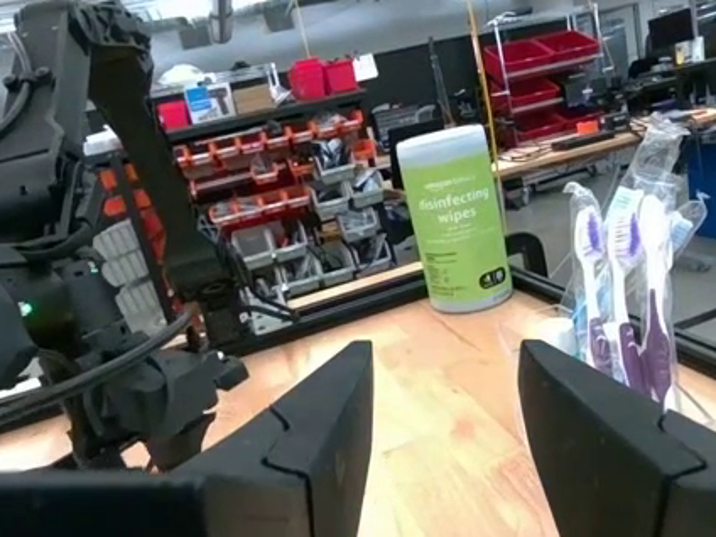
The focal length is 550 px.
The gripper's remaining advance to be level with the blue-bristled toothbrush seen at (654, 223) is 6.3 inches.
Compared with the fingertips, the blue-bristled toothbrush seen at (654, 223) sits off to the side by 4.6 inches right.
